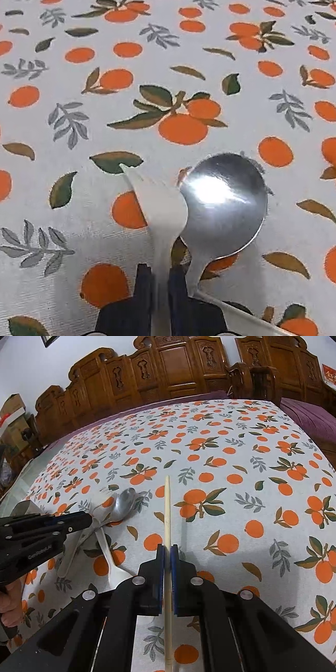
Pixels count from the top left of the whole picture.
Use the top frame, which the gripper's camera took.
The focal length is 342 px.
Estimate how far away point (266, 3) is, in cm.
29.4
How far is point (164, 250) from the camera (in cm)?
15.3
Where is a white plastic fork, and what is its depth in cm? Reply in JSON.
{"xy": [161, 212], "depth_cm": 16.4}
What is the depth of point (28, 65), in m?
0.224
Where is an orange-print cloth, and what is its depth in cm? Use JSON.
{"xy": [106, 35], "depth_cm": 24.5}
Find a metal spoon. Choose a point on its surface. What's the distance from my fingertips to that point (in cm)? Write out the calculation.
Where the fingertips would meet: at (160, 279), depth: about 13.1 cm
Metal spoon: at (225, 204), depth: about 15.8 cm
Ahead = object depth - fingertip depth = 15.8 - 13.1 = 2.7 cm
Right of the fingertips: about 3.1 cm
Down from the fingertips: about -2.8 cm
Total distance = sqrt(ahead^2 + right^2 + down^2) = sqrt(2.7^2 + 3.1^2 + (-2.8)^2) = 5.0 cm
